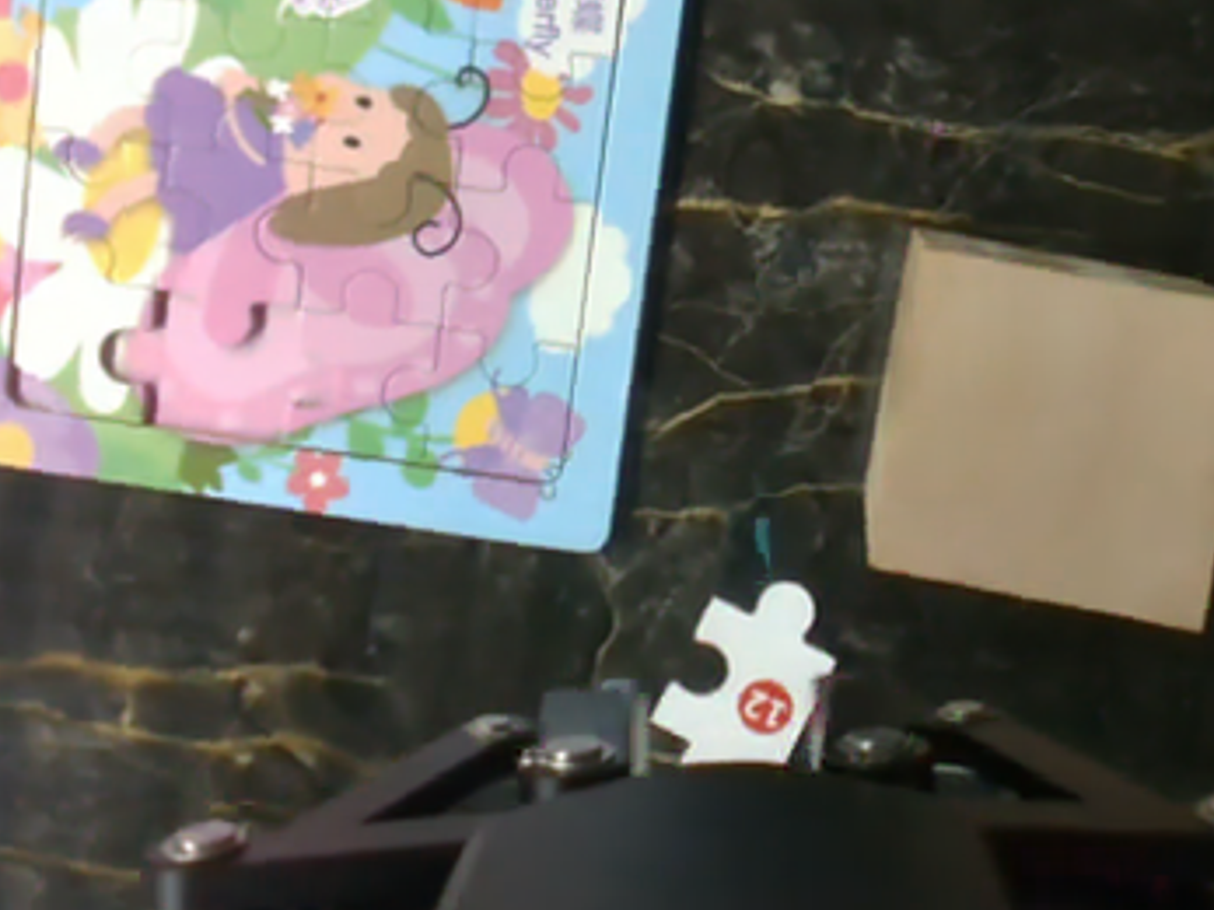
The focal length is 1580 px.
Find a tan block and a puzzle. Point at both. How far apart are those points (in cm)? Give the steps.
Tan block: at (1072, 362), depth ≈ 27.4 cm
Puzzle: at (334, 8), depth ≈ 33.3 cm
Offset across the image ≈ 16.0 cm
Depth offset = 33.3 - 27.4 = 5.9 cm
Distance = √(offset across the image² + depth offset²) = √(16.0² + 5.9²) = 17.1 cm
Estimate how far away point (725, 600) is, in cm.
34.3
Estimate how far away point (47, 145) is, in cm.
34.0
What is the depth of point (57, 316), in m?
0.34
